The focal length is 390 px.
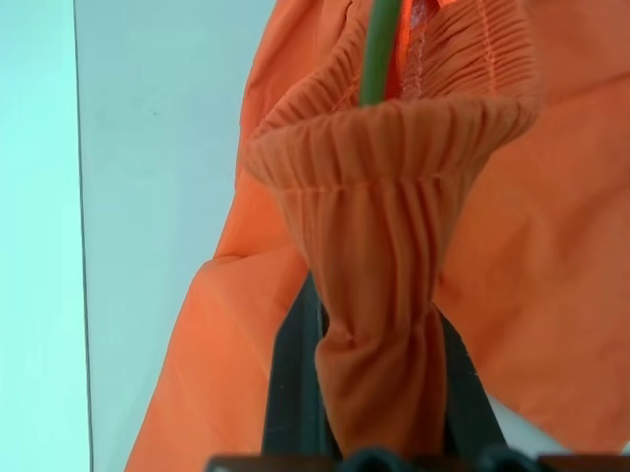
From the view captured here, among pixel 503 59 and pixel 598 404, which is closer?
pixel 503 59

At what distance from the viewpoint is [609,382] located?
0.504ft

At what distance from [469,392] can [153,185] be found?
24.6 centimetres

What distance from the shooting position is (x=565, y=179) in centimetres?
16.5

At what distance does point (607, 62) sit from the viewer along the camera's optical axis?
16.9cm

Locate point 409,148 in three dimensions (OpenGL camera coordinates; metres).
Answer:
(0.015, 0.014, -0.063)

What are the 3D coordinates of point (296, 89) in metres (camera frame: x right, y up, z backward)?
(-0.003, 0.028, -0.074)

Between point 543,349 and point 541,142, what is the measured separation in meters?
0.089

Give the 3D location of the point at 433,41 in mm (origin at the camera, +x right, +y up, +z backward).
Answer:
(26, 42, -83)

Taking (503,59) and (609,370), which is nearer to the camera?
(503,59)

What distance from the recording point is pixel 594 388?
155mm

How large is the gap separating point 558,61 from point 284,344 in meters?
0.184

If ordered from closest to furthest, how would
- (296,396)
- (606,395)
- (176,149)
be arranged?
(296,396) → (606,395) → (176,149)

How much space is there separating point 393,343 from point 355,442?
0.016 m

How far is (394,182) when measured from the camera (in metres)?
0.062

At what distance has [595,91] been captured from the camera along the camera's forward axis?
0.557 ft

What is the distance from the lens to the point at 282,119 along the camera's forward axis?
2.84 inches

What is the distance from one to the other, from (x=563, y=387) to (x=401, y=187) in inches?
5.82

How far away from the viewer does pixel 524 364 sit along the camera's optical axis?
161mm

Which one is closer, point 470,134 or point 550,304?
point 470,134

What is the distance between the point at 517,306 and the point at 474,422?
0.120 m

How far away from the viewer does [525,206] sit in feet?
0.537

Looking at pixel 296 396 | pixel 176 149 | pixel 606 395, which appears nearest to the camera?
pixel 296 396
